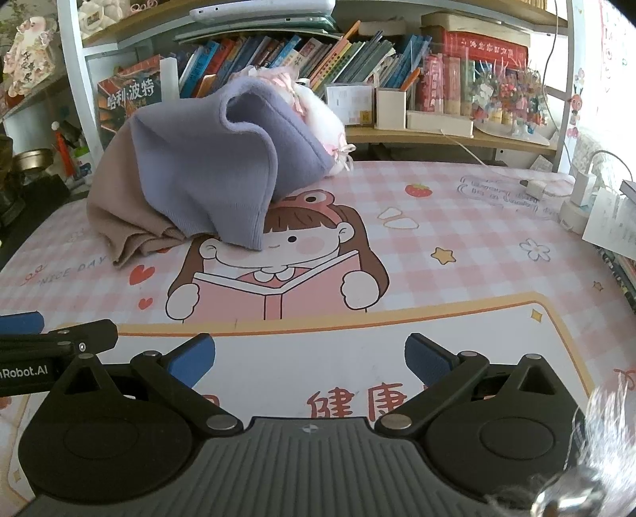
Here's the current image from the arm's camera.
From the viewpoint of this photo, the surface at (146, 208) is 31.4 cm away.
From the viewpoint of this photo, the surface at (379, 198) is 36.1 cm away.
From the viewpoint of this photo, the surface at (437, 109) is 44.2 cm away.
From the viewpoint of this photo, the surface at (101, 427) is 4.2 cm away.
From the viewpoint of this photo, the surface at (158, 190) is 30.6 cm away.
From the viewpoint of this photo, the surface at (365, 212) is 33.9 cm away.
